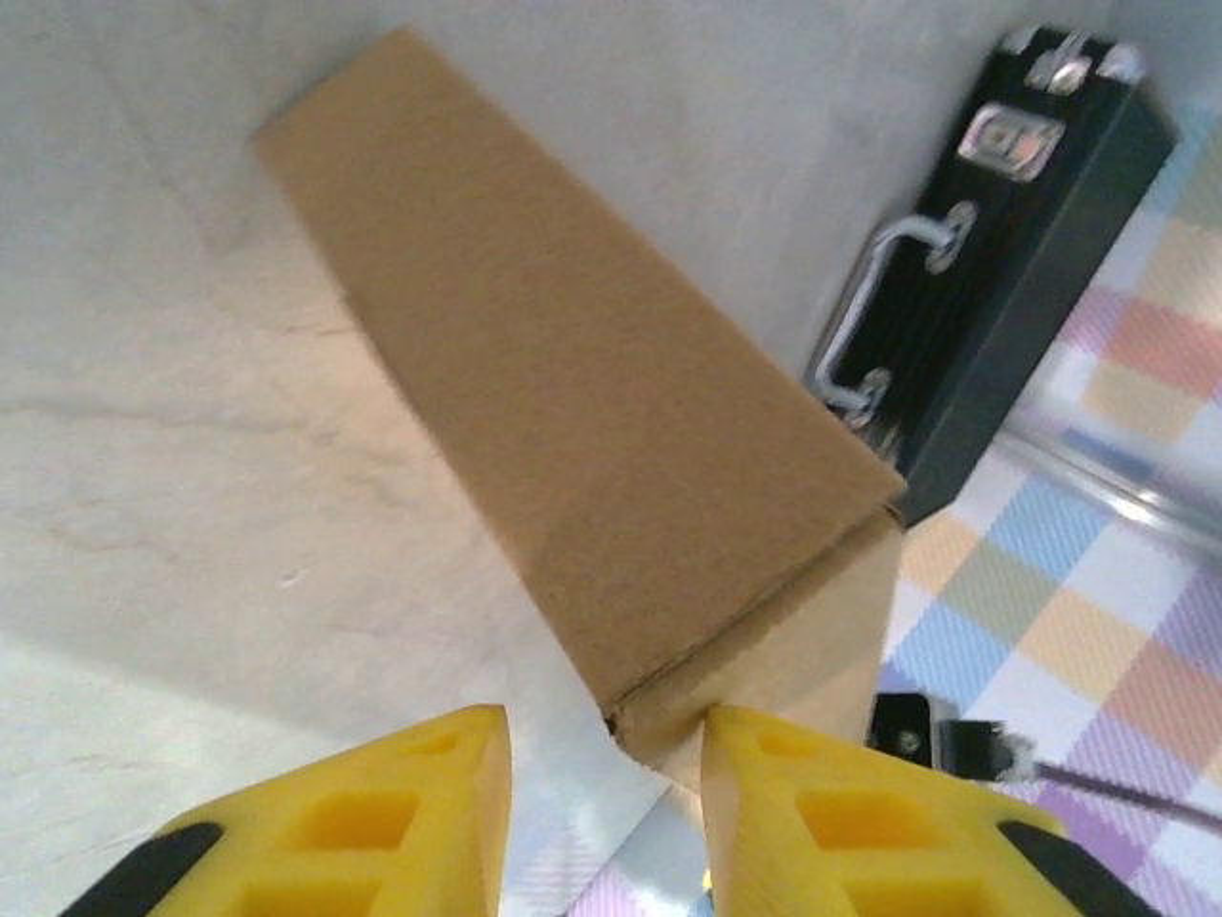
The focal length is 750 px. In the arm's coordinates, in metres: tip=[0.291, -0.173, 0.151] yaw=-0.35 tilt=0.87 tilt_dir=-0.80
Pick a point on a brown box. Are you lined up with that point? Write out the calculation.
Brown box: pixel (694, 524)
Going straight down, the gripper lands at: (146, 326)
Error right in the picture ≈ 0.020 m
Error up in the picture ≈ 0.020 m, ignoring height (the point only appears below the landing spot because of the viewpoint)
Picture right, in the arm's axes = (cos(yaw), sin(yaw)) = (cos(-0.35), sin(-0.35)) = (0.939, -0.343)
Picture up, in the arm's axes = (-sin(yaw), cos(yaw)) = (0.343, 0.939)
Move = error right * picture right + error up * picture up = 0.020 * (0.939, -0.343) + 0.020 * (0.343, 0.939) = (0.026, 0.012) m
New position = tip + move = (0.291, -0.173) + (0.026, 0.012) = (0.317, -0.161) m
Length of the move = sqrt(0.026^2 + 0.012^2) = 0.029 m
Lined up (within 0.02 m)? 0.029 >= 0.02, so no
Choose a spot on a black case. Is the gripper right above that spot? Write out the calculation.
Black case: pixel (961, 335)
Going straight down, the gripper lands at: (146, 326)
Error right in the picture ≈ 0.334 m
Error up in the picture ≈ -0.143 m
Picture right, in the arm's axes = (cos(yaw), sin(yaw)) = (cos(-0.35), sin(-0.35)) = (0.939, -0.343)
Picture up, in the arm's axes = (-sin(yaw), cos(yaw)) = (0.343, 0.939)
Move = error right * picture right + error up * picture up = 0.334 * (0.939, -0.343) + (-0.143) * (0.343, 0.939) = (0.265, -0.249) m
New position = tip + move = (0.291, -0.173) + (0.265, -0.249) = (0.556, -0.422) m
Length of the move = sqrt(0.265^2 + (-0.249)^2) = 0.364 m
Lined up (within 0.02 m)? 0.364 >= 0.02, so no
